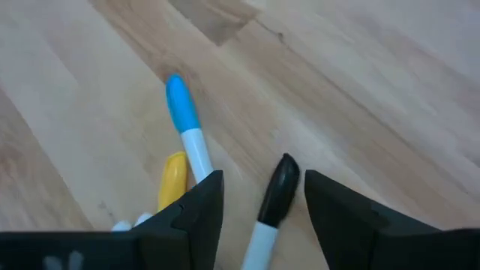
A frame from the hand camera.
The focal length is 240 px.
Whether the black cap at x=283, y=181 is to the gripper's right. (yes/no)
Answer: Yes.
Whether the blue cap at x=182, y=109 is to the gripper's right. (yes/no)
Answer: No.
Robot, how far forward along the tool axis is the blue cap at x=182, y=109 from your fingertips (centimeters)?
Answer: 4.3 centimeters.
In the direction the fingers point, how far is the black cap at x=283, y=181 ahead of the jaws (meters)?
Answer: 0.017 meters.
